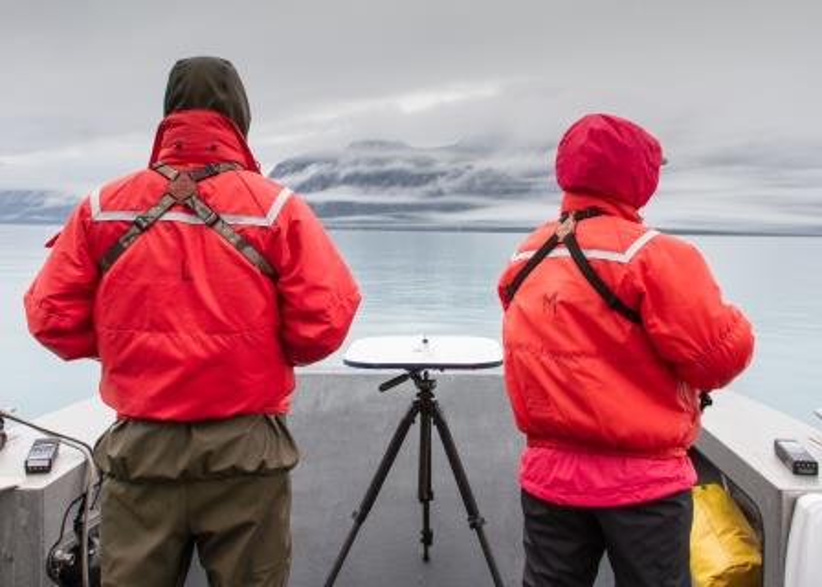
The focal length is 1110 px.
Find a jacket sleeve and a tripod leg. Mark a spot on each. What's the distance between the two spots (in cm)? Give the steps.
Jacket sleeve: at (311, 287), depth ≈ 261.5 cm
Tripod leg: at (426, 479), depth ≈ 358.1 cm
Offset across the image ≈ 68.0 cm
Depth offset = 358.1 - 261.5 = 96.6 cm
Distance = sqrt(offset across the image^2 + depth offset^2) = sqrt(68.0^2 + 96.6^2) = 118.1 cm
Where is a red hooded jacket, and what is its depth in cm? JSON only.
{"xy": [599, 343], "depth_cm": 259.2}
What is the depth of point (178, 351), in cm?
254.9
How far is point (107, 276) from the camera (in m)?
2.600
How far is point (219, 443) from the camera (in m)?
2.579
